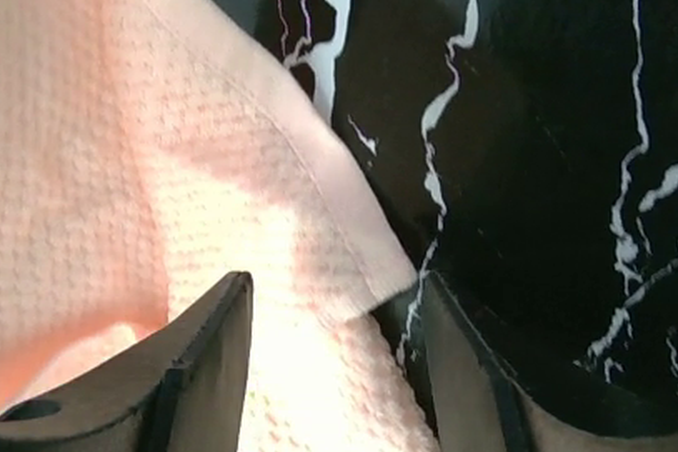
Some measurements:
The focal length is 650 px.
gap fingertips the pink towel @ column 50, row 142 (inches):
2.9
